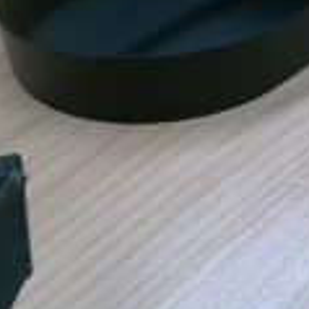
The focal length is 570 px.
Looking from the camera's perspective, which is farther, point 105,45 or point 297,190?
point 105,45

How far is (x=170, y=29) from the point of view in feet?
0.912

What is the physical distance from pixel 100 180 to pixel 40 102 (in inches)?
2.40

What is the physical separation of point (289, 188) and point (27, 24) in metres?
0.166

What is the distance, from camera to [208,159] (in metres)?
0.208

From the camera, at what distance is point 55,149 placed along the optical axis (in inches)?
8.81

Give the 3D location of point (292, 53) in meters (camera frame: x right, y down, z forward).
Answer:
(0.058, -0.042, 0.232)

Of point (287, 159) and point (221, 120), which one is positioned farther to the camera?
point (221, 120)

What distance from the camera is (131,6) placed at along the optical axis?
0.988 ft

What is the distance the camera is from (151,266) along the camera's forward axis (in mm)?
175

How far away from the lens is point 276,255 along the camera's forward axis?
171mm

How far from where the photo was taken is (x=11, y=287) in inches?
3.61

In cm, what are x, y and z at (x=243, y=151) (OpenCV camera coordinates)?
(3.3, -0.1, 20.9)

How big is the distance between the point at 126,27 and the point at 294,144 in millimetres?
118

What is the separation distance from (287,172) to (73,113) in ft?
0.304

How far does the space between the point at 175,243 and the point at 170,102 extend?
6.4 cm

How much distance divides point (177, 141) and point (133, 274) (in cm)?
6.3

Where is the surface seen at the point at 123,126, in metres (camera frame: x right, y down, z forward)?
(-0.012, -0.012, 0.230)

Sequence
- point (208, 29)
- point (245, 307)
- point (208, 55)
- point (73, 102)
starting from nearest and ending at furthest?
point (245, 307), point (208, 55), point (73, 102), point (208, 29)

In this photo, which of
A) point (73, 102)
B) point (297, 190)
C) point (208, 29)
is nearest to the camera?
point (297, 190)

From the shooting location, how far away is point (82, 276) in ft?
0.575

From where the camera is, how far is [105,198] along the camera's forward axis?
0.654 feet

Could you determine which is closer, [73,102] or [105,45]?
[73,102]
